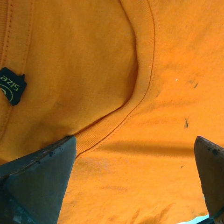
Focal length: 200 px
Q: gripper to the black size tag at pixel (x=11, y=85): go left or go right?
A: left
Q: The gripper needs to line up with the orange cloth at pixel (x=198, y=60); what side-to-side move does that take?
A: right by 2.3 inches
Q: Give me the depth of the black size tag at pixel (x=11, y=85).
A: around 4.3 inches
